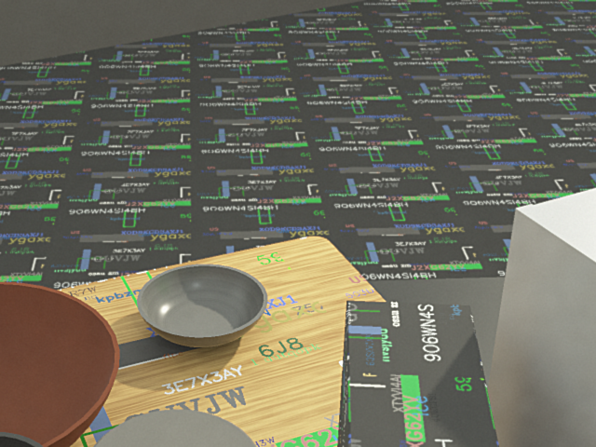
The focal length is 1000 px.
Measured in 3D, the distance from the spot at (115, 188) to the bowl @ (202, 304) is 2094 millimetres.
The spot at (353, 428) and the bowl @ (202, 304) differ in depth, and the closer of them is the spot at (353, 428).
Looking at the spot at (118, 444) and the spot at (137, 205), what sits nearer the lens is the spot at (118, 444).
